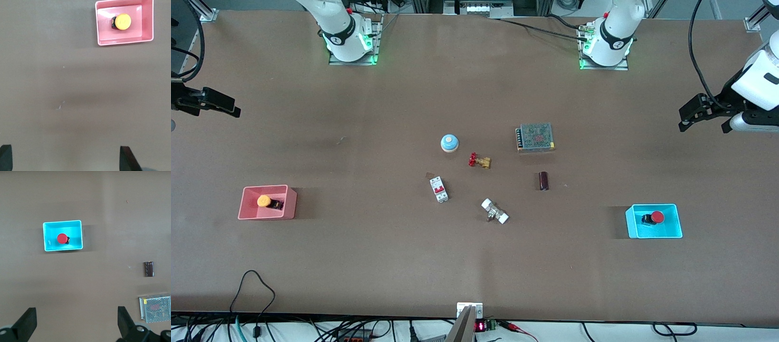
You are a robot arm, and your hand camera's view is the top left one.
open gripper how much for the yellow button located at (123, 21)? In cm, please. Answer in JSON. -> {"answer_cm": 3.9}
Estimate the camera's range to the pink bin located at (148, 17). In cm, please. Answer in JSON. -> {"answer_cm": 48.6}
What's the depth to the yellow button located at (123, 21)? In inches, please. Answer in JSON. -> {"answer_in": 17.7}
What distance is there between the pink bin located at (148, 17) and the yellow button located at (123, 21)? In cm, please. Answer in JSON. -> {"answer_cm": 8.5}
